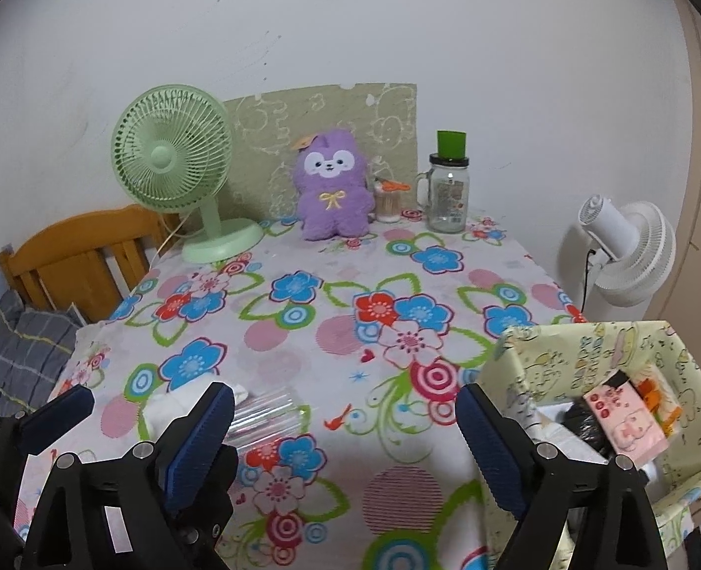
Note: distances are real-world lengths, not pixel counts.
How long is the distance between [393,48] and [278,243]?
46.0cm

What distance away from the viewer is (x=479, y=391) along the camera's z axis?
0.101 m

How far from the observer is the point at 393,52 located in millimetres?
477

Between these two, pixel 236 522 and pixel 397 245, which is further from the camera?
pixel 397 245

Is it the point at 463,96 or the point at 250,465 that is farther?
the point at 463,96

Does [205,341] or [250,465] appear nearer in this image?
[250,465]

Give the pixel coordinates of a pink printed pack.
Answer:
(627, 428)

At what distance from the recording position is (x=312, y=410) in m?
0.248

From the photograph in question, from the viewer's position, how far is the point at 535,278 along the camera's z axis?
1.315 ft

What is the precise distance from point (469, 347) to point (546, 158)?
586 millimetres

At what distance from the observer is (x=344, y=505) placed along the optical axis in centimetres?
17.5

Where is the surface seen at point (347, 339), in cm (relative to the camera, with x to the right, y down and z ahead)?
(-0.3, 5.8, 32.4)

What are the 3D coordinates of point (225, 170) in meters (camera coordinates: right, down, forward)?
(-0.192, -0.179, 0.423)

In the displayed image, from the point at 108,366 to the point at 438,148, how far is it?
1.984 feet

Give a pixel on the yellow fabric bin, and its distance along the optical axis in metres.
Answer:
[545,361], 0.183 metres

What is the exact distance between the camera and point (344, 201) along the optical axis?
0.515m

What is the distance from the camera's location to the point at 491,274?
0.417m

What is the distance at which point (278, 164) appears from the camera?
60.0 centimetres

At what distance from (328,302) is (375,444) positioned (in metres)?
0.200
